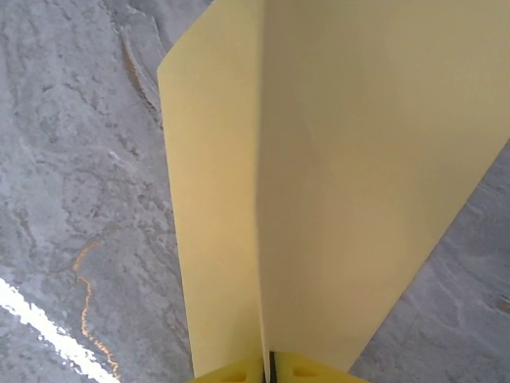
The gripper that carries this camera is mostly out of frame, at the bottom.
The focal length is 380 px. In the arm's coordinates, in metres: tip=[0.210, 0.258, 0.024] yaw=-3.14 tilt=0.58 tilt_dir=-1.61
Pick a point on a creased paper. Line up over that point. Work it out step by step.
Creased paper: at (343, 161)
Going straight down, the gripper lands at: (268, 363)
Offset right in the picture ≈ 0.022 m
Offset up in the picture ≈ 0.056 m
Picture right, in the arm's axes = (cos(yaw), sin(yaw)) = (cos(-3.14), sin(-3.14)) = (-1.000, -0.002)
Picture up, in the arm's axes = (-sin(yaw), cos(yaw)) = (0.002, -1.000)
Move = offset right × picture right + offset up × picture up = 0.022 × (-1.000, -0.002) + 0.056 × (0.002, -1.000) = (-0.022, -0.056) m
Target = tip + move = (0.210, 0.258) + (-0.022, -0.056) = (0.188, 0.202) m
Length of the move = √((-0.022)² + (-0.056)²) = 0.060 m
Lined up already (within 0.02 m)? 0.060 ≥ 0.02, so no
